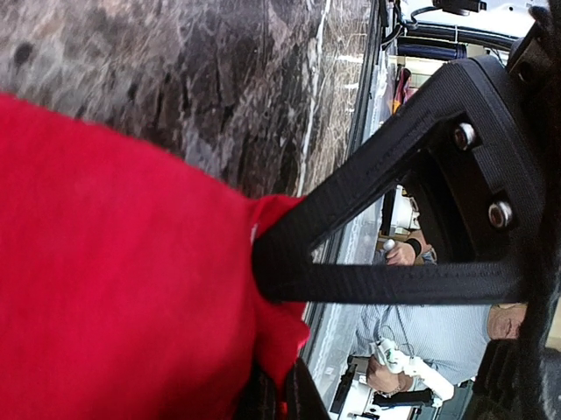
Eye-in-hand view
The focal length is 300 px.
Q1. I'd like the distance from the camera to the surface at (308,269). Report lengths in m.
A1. 0.075 meters

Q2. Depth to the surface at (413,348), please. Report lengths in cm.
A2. 82.2 centimeters

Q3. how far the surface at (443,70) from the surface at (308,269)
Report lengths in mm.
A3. 64 millimeters

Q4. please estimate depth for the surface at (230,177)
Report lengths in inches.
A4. 2.8 inches

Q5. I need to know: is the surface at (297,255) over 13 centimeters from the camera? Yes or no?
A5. no

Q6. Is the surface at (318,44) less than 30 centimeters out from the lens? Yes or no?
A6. yes

